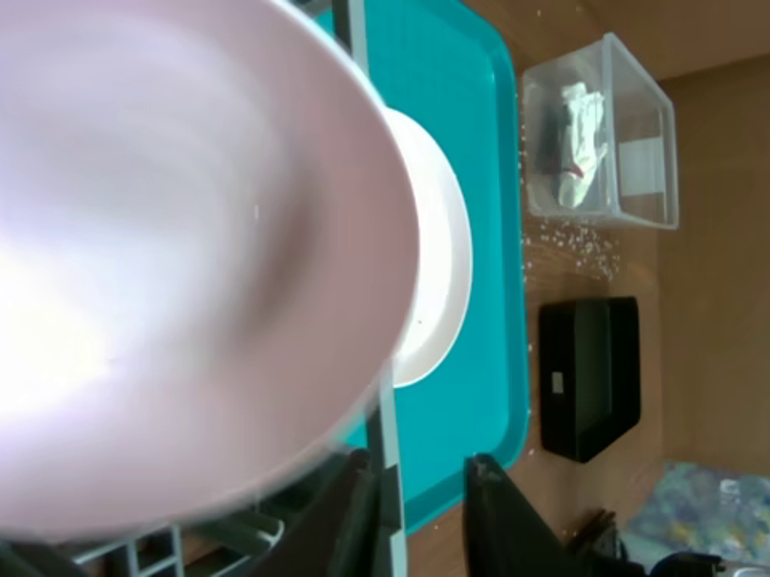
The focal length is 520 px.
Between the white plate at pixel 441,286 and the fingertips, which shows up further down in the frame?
the fingertips
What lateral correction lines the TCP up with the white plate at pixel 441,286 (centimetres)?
right 1.5 cm
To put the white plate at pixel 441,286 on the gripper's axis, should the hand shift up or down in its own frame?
down
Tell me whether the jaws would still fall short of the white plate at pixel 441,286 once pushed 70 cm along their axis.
nope
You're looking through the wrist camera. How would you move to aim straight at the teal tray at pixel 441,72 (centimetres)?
right 1.5 cm, up 4.3 cm
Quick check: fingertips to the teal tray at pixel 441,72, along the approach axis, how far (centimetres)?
around 40.3 cm
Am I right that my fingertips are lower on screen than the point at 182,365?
yep
